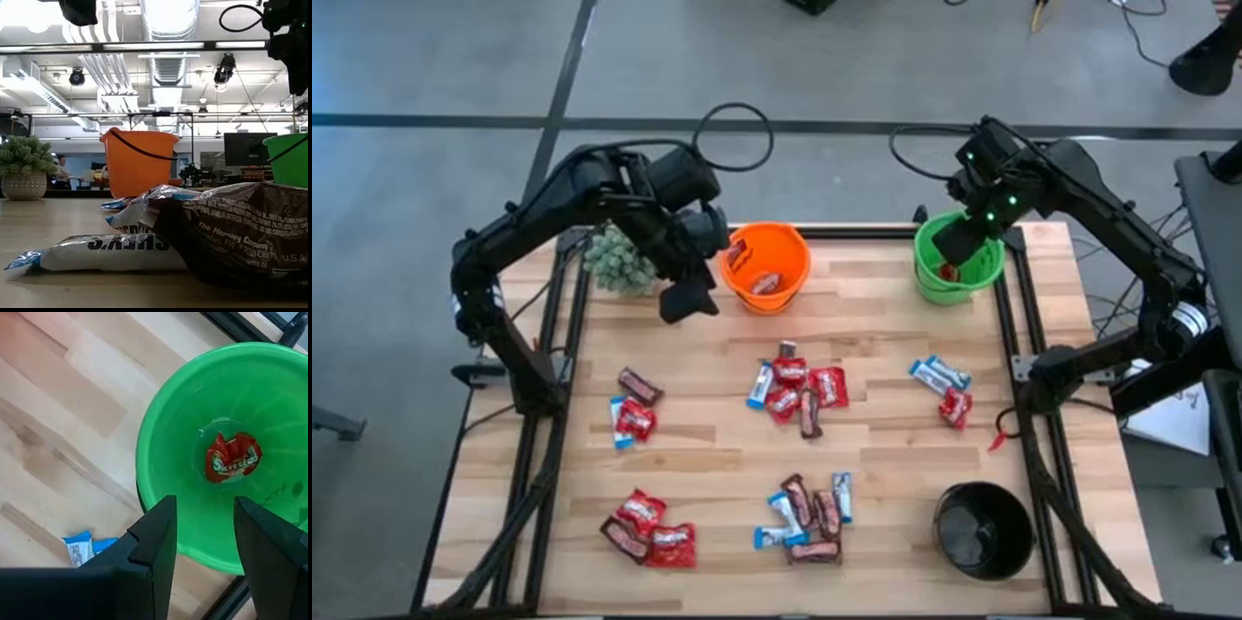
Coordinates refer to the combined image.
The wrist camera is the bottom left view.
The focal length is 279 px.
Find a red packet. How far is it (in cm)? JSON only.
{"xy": [232, 458], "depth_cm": 31.5}
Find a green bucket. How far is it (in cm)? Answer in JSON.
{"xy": [298, 440], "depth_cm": 27.0}
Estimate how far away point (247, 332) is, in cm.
30.9
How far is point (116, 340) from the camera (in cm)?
32.1
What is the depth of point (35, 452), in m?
0.330
